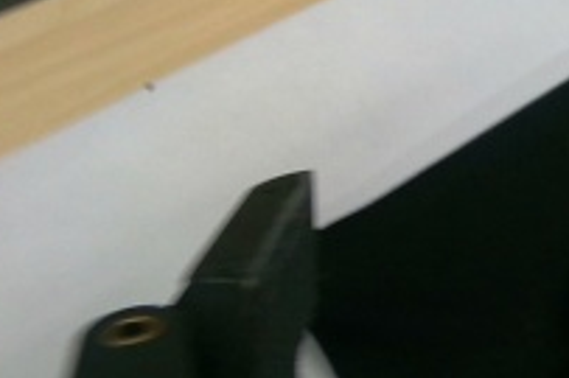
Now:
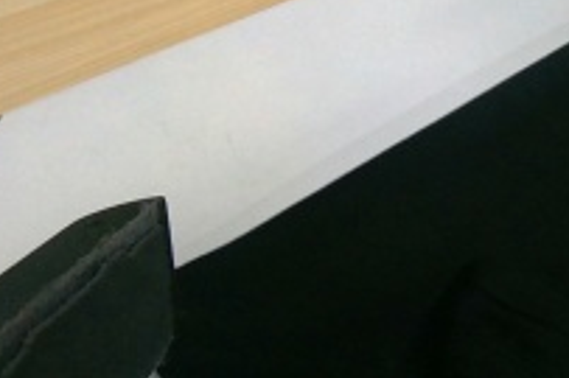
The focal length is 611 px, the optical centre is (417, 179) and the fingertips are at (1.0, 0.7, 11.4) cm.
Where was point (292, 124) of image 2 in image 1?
[422, 85]
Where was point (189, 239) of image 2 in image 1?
[330, 201]
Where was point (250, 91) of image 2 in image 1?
[379, 52]
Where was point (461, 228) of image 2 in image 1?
out of view
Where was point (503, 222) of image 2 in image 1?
out of view
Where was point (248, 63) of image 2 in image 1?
[375, 24]
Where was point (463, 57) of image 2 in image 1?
out of view
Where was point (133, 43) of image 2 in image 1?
[263, 9]
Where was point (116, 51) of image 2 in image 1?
[248, 19]
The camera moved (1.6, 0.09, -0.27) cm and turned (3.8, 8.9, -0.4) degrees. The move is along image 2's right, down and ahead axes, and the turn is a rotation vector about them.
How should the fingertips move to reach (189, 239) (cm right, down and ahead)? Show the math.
In image 1: (330, 201)
Lens distortion: small
Without the rotation = (330, 201) rotated by (-3.8, -8.9, 0.4) degrees = (229, 242)
Disparity in x = 229 - 189 = 40 px
Pixels from centre = 229 - 417 = -188 px
Depth = (focal length * move right - pixels from centre * move ahead) / disparity = (611 * 1.6 - (-188) * (-0.27)) / 40 = (977.6 - 50.76) / 40 = 926.84 / 40 = 23.2 cm
Right of the camera = (x - centre x) * depth / focal length = (189 - 417) * 23.2 / 611 = -8.7 cm
Down from the camera = (y - centre y) * depth / focal length = (239 - 179) * 23.2 / 611 = 2.3 cm
Offset = (right, down, depth) - fingertips = (-8.7, 2.3, 23.2) - (1.0, 0.7, 11.4) = (-9.7, 1.6, 11.8) cm
Between the fingers? no
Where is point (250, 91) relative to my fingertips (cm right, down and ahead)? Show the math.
In image 1: (379, 52)
Lens distortion: small
Without the rotation = (379, 52) rotated by (-3.8, -8.9, 0.4) degrees = (284, 91)
Disparity in x = 284 - 250 = 34 px
Pixels from centre = 284 - 417 = -133 px
Depth = (focal length * move right - pixels from centre * move ahead) / disparity = (611 * 1.6 - (-133) * (-0.27)) / 34 = (977.6 - 35.91) / 34 = 941.69 / 34 = 27.7 cm
Right of the camera = (x - centre x) * depth / focal length = (250 - 417) * 27.7 / 611 = -7.6 cm
Down from the camera = (y - centre y) * depth / focal length = (91 - 179) * 27.7 / 611 = -4.0 cm
Offset = (right, down, depth) - fingertips = (-7.6, -4.0, 27.7) - (1.0, 0.7, 11.4) = (-8.6, -4.7, 16.3) cm
Between the fingers? no
